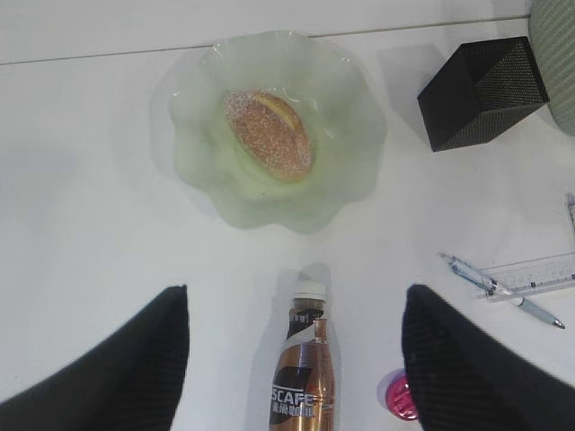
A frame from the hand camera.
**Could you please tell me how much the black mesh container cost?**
I'm sorry, but its price can't be told from the photo.

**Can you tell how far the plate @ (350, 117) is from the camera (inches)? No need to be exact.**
19 in.

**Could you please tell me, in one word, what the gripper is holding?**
Nothing.

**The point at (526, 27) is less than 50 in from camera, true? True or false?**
True.

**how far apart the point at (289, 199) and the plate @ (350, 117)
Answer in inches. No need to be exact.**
4 in.

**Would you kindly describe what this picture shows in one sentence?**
The picture shows a white table seen from above, with a pale green scalloped bowl holding a brown bread-like item, a dark brown bottle, a black mesh container, a pen, a clear ruler and a round pink object, while two dark, blurry gripper fingers reach in from the bottom edge.

